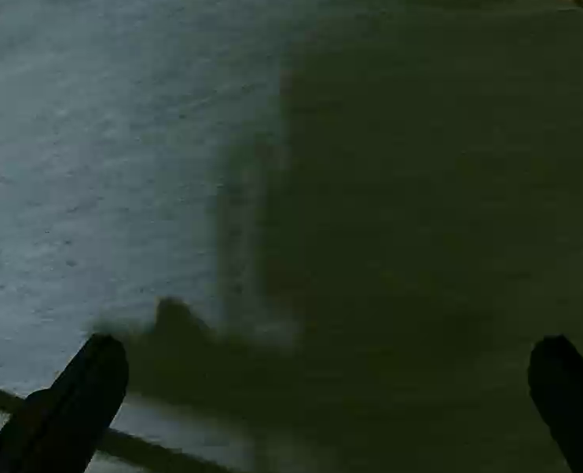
range to the surface at (474, 418): 6.7 inches
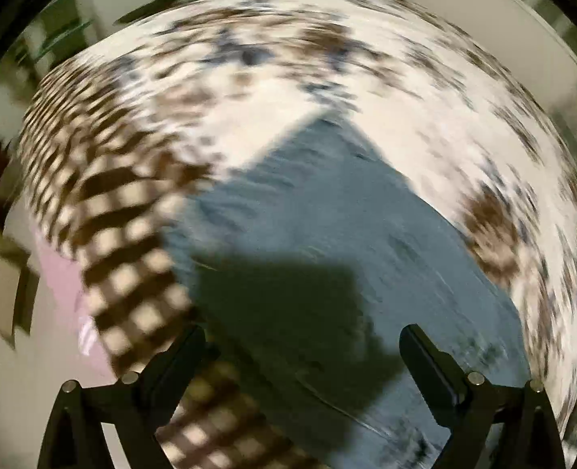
range to the surface at (233, 102): 8.9 inches
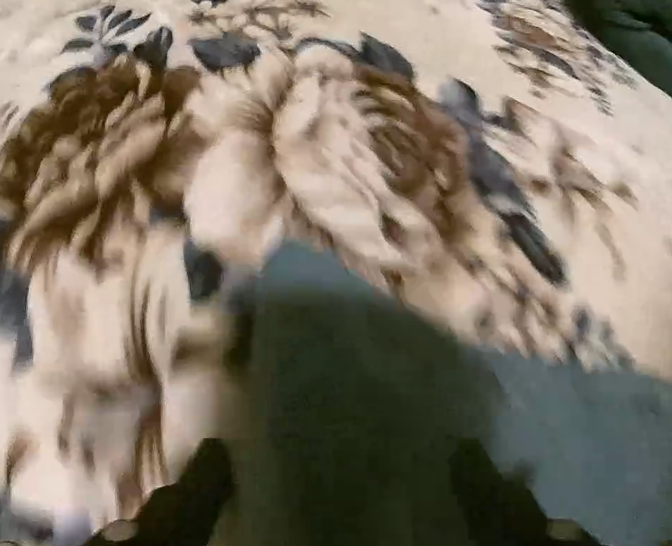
range to the surface at (525, 392): 7.8 inches
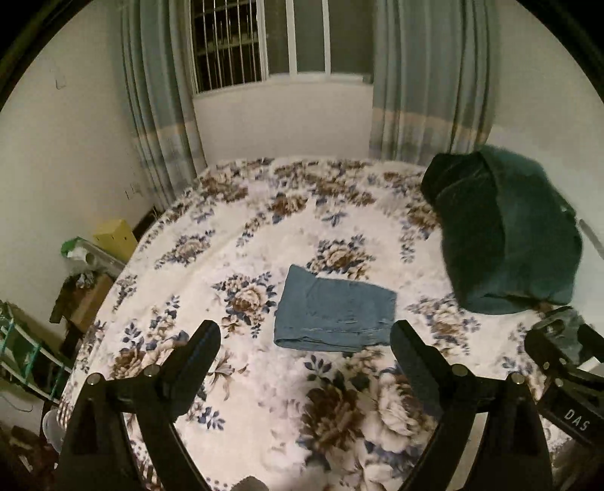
range to the surface at (478, 247): 22.7 inches
